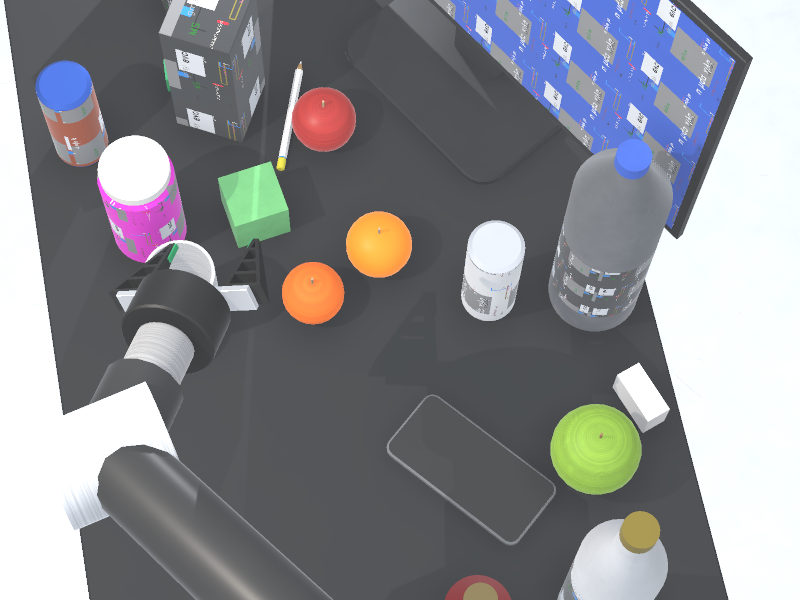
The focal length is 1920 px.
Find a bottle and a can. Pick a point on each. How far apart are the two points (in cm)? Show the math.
Bottle: pixel (609, 236), depth ≈ 165.9 cm
Can: pixel (492, 270), depth ≈ 175.6 cm
Difference across the image ≈ 10.0 cm
Depth difference = 175.6 - 165.9 = 9.7 cm
Total distance = √(difference across the image² + depth difference²) = √(10.0² + 9.7²) = 13.9 cm
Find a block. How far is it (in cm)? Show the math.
Pixel: (254, 204)
Edges: (243, 170), (266, 238)
Size in pixels = √((266 - 243)² + (238 - 170)²) = 72 px
Real size ≈ 7.1 cm
Distance from the camera = focal length · real size / size in pixels = 1920 · 7.1 / 72 = 189.3 cm
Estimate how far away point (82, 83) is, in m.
1.81
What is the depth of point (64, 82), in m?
1.81
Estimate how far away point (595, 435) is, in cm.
175.8
